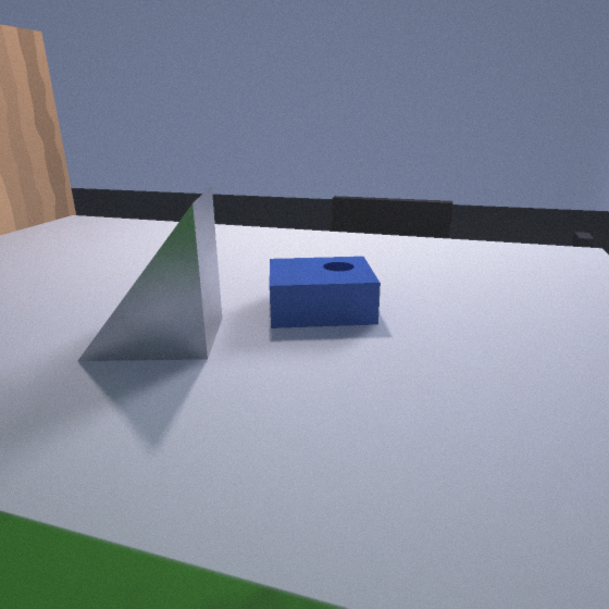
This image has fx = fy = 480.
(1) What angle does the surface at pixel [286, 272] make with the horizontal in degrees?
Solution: 0
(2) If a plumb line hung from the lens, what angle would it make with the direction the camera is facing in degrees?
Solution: 68
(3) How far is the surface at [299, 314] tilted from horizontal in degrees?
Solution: 90
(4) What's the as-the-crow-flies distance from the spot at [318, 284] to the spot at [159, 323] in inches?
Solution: 7
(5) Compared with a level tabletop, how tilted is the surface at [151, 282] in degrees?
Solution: 90
